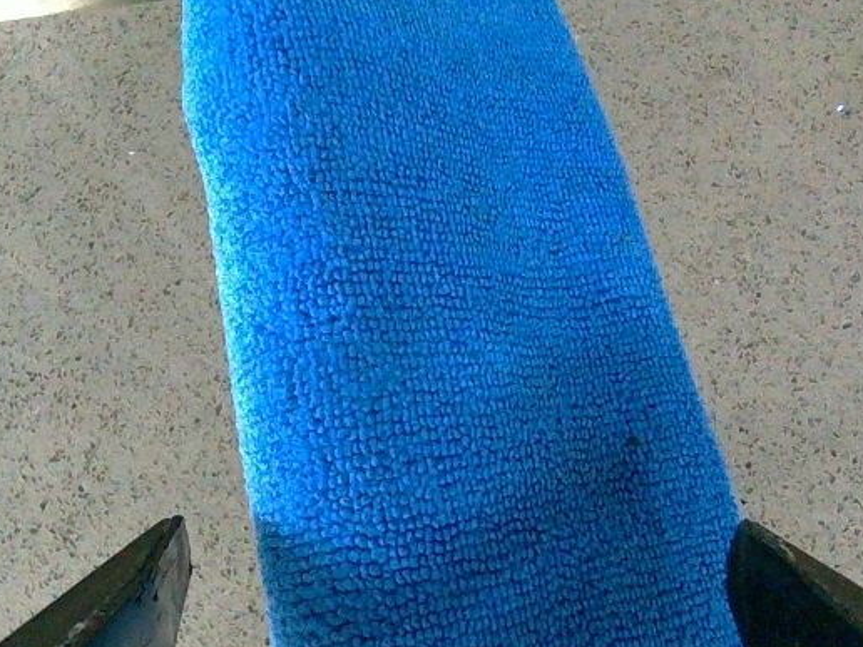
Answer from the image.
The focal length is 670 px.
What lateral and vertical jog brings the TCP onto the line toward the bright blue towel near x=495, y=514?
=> 0.7 centimetres right and 0.4 centimetres up.
